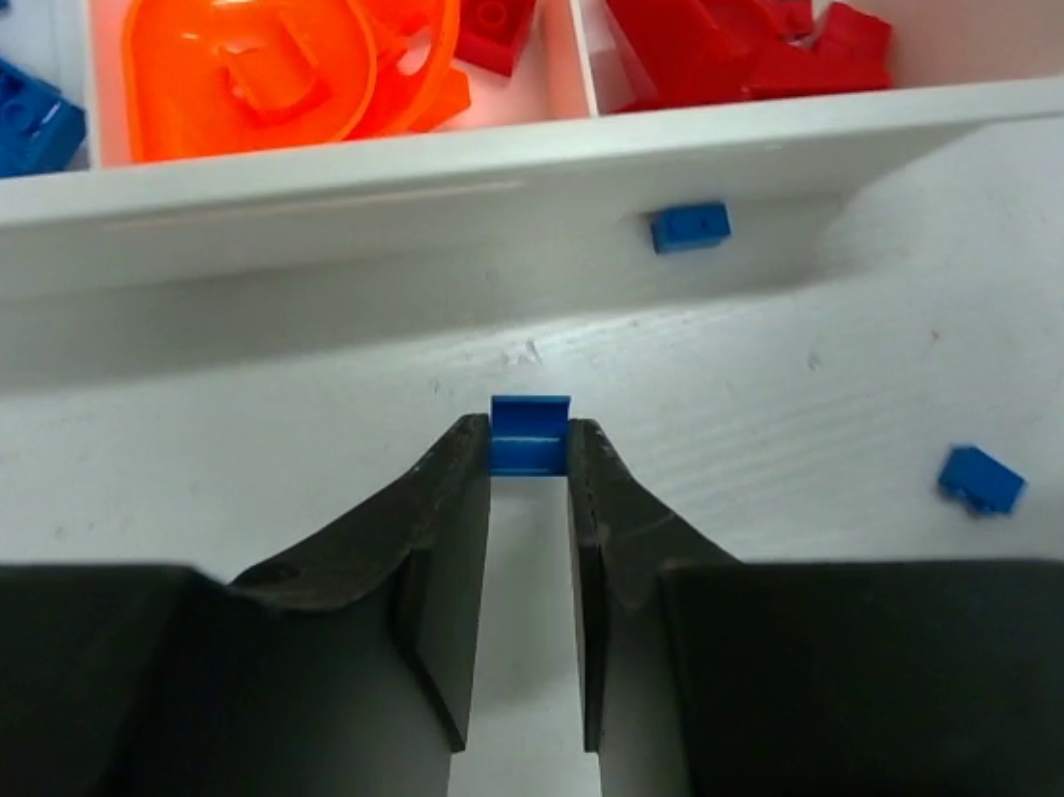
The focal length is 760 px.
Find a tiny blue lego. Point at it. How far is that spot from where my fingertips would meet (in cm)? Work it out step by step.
Where the fingertips would meet: at (540, 434), depth ≈ 14.9 cm
Tiny blue lego: at (530, 435), depth ≈ 14.9 cm
Ahead = object depth - fingertip depth = 14.9 - 14.9 = 0.0 cm
Right of the fingertips ≈ -0.2 cm
Down from the fingertips ≈ 0.0 cm
Total distance = sqrt(ahead^2 + right^2 + down^2) = sqrt(0.0^2 + (-0.2)^2 + 0.0^2) = 0.2 cm
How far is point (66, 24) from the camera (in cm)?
16.8
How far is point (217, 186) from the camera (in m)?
0.108
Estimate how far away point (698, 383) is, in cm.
17.8
